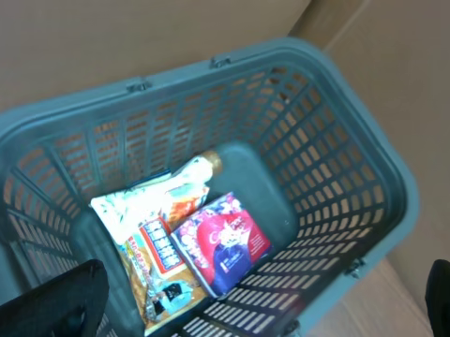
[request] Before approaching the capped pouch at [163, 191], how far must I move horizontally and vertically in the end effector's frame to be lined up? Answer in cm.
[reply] In gripper coordinates, pointing the fingers straight at the capped pouch at [163, 191] calls for a shift of 15.3 cm left and 16.6 cm down.
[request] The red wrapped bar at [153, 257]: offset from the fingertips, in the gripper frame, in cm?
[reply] Move 16.1 cm left, 24.2 cm down and 27.4 cm forward.
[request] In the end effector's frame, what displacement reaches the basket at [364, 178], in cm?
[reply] The fingertips will meet the basket at [364, 178] after a gripper-frame move of 14.9 cm right, 13.4 cm down and 32.2 cm forward.
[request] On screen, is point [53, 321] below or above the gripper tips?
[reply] In the photo, point [53, 321] is below the gripper tips.
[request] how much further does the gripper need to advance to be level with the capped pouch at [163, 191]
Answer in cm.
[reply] Still 33.7 cm.
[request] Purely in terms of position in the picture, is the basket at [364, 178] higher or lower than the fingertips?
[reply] The basket at [364, 178] is higher in the picture.
